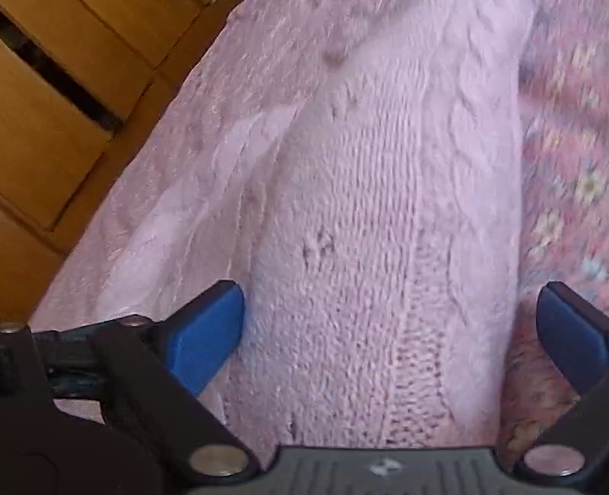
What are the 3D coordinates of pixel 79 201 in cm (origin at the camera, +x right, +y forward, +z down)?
(-83.4, 197.8, -14.5)

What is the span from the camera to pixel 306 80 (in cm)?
44.5

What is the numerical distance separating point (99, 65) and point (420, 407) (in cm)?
227.5

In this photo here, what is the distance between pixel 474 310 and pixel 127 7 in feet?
7.981

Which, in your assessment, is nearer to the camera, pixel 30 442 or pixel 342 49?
pixel 30 442

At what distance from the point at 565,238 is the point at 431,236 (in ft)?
0.168

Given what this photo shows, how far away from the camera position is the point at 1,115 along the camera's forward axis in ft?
5.794

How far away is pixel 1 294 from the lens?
1907 millimetres

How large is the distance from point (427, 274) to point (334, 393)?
0.115 ft

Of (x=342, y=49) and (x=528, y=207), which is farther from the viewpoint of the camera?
(x=342, y=49)

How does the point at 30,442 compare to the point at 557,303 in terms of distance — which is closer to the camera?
the point at 30,442

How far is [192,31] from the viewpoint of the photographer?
94.09 inches

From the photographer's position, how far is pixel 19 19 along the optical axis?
72.99 inches

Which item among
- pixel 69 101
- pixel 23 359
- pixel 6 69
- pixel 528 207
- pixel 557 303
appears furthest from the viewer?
pixel 69 101

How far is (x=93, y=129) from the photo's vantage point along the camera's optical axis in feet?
6.360

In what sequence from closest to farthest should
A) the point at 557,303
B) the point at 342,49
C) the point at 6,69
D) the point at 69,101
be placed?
the point at 557,303
the point at 342,49
the point at 6,69
the point at 69,101

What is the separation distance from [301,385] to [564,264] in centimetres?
8.2

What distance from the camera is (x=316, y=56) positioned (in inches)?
18.40

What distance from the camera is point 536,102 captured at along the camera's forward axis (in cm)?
20.3

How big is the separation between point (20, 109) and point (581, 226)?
6.603 ft

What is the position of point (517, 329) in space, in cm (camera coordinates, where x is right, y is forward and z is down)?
(5.8, 14.9, 2.4)

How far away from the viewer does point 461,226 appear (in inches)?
5.37

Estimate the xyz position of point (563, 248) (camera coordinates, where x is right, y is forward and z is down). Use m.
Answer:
(0.076, 0.155, 0.002)
